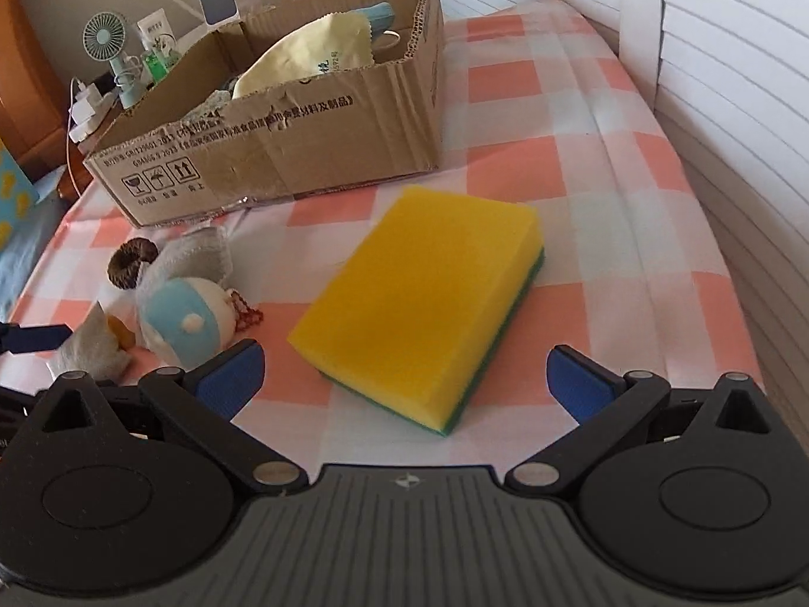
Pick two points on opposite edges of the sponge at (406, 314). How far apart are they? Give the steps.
Actual span ~ 9.1 cm
Endpoints: (363, 395), (470, 197)
Apparent span = sqrt((470 - 363)**2 + (395 - 197)**2) = 225 px
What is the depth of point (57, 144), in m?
0.69
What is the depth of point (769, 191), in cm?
23.0
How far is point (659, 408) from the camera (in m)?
0.08
